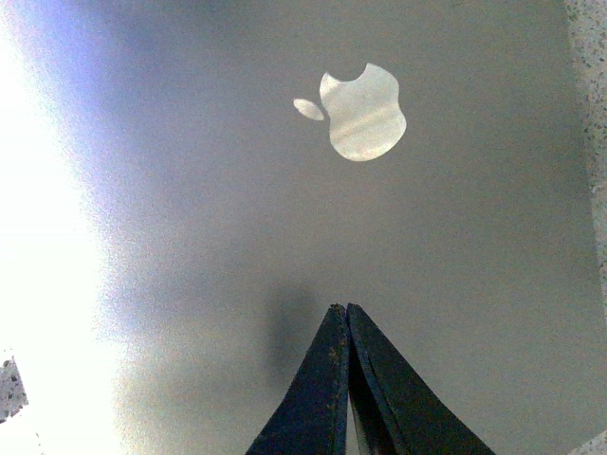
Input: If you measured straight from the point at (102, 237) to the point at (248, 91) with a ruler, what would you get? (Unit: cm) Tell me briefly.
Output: It comes to 6.1 centimeters.
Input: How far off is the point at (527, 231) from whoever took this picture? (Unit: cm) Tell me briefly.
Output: 15.8 centimeters.
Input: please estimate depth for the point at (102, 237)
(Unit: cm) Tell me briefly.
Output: About 10.6 centimeters.
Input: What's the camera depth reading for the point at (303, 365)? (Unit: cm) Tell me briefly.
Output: The depth is 7.3 centimeters.
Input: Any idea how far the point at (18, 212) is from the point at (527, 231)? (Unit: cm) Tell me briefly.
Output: About 18.0 centimeters.
